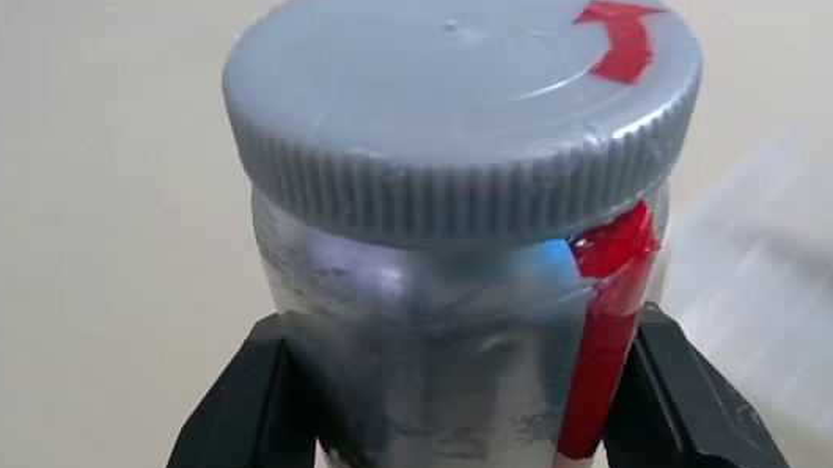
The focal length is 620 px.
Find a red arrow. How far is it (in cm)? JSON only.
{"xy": [629, 54], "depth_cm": 6.9}
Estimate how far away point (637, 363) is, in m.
0.095
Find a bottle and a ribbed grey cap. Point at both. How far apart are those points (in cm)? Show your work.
Bottle: at (461, 131), depth ≈ 6.0 cm
Ribbed grey cap: at (436, 104), depth ≈ 6.4 cm
Gap across the image ≈ 0.4 cm
Depth gap = 6.4 - 6.0 = 0.4 cm
Total distance = √(gap across the image² + depth gap²) = √(0.4² + 0.4²) = 0.6 cm
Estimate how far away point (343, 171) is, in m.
0.061
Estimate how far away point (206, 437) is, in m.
0.084
